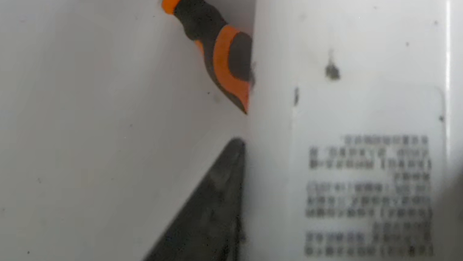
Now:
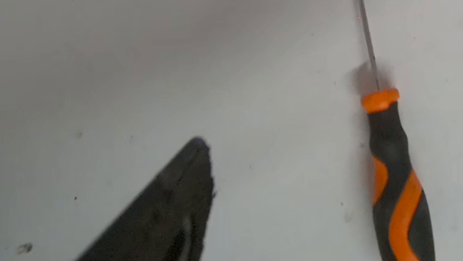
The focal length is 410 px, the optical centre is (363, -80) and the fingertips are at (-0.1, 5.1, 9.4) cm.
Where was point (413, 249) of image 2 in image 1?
[239, 74]
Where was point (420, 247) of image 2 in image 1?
[240, 71]
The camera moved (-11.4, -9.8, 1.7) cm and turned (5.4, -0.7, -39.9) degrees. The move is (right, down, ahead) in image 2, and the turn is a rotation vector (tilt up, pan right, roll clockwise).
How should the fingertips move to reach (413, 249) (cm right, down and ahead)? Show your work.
In image 1: (239, 74)
Lens distortion: small
Corrected for the turn = (239, 74) rotated by (-5.4, 0.7, 39.9) degrees = (156, -3)
Disparity in x = 156 - 413 = -257 px
Pixels from centre = 156 - 363 = -207 px
Depth = (focal length * move right - pixels from centre * move ahead) / disparity = (410 * (-11.4) - (-207) * 1.7) / (-257) = (-4674 - (-351.9)) / (-257) = -4322.1 / (-257) = 16.8 cm
Right of the camera ≈ 2.0 cm
Down from the camera ≈ 12.6 cm
From the fingertips = (right, down, depth) - fingertips = (2.0, 12.6, 16.8) - (-0.1, 5.1, 9.4) = (2.1, 7.5, 7.4) cm
If I closed now, would that point be between the fingertips? no
